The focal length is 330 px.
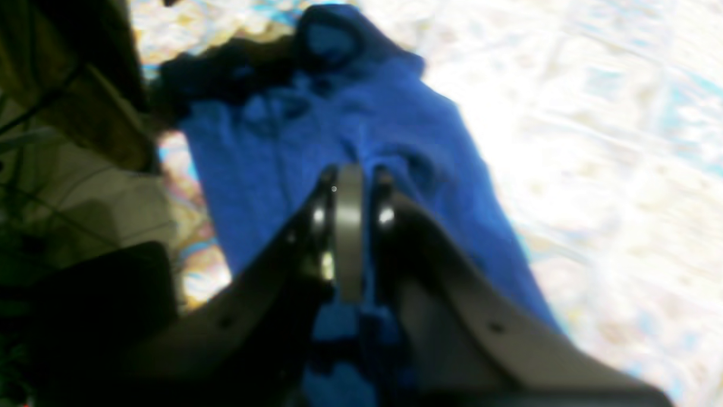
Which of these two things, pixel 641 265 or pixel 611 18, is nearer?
pixel 641 265

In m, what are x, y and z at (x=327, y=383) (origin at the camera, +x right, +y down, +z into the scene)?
(-0.019, 0.104, 0.186)

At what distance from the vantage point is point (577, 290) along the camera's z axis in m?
0.206

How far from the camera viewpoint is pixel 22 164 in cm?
110.3

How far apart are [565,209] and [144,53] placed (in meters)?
0.354

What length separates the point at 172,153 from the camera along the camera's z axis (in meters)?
0.255

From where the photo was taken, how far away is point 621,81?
24.7 cm

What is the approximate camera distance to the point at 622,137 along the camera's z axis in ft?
0.769

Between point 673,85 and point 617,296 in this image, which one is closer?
point 617,296

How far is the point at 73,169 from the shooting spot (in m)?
1.108

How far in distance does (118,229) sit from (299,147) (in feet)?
3.648

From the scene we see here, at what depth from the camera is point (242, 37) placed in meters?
0.272

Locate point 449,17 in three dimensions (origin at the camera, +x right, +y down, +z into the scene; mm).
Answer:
(73, -154, 271)

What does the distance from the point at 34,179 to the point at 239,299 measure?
151.1 centimetres

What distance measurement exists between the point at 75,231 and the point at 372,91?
1.256 m

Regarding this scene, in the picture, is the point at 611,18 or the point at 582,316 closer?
the point at 582,316

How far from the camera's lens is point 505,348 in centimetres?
5.0

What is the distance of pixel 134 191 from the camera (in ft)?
3.566

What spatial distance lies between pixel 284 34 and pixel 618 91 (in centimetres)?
26.6

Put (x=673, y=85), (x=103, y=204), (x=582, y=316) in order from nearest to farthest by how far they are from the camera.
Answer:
(x=582, y=316), (x=673, y=85), (x=103, y=204)

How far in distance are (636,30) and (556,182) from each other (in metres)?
0.151

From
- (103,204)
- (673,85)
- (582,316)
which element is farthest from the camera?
(103,204)

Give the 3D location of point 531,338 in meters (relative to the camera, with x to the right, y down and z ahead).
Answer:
(0.028, 0.022, 0.053)
